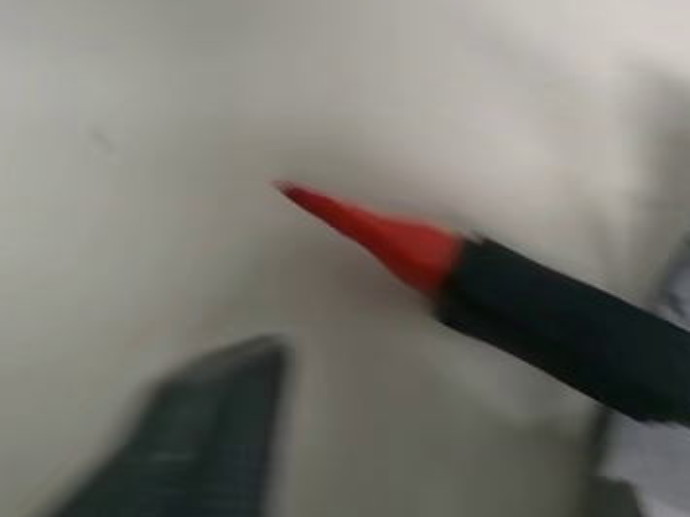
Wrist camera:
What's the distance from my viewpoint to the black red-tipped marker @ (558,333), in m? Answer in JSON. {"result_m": 0.117}
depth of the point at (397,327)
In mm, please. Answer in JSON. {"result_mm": 122}
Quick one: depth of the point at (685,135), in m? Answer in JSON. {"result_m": 0.142}
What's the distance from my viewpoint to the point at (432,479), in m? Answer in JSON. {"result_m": 0.114}
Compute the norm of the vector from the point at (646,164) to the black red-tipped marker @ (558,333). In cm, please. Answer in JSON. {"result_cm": 4.3}
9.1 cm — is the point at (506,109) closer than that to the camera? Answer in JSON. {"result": false}
